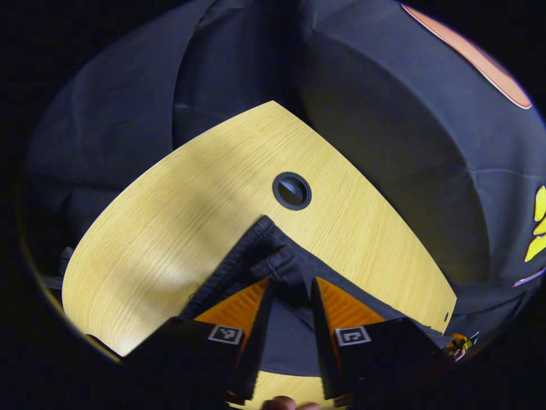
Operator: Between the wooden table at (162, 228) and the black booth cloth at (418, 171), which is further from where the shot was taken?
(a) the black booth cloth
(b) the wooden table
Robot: (a) the black booth cloth
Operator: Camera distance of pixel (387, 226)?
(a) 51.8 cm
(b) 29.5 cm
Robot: (b) 29.5 cm
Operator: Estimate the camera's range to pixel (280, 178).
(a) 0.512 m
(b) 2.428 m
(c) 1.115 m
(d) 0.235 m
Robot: (d) 0.235 m
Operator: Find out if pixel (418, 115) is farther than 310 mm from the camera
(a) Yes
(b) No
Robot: (b) No
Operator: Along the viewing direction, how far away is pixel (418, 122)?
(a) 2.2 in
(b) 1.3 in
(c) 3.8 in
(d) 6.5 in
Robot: (d) 6.5 in
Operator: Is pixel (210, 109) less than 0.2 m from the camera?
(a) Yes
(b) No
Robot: (b) No
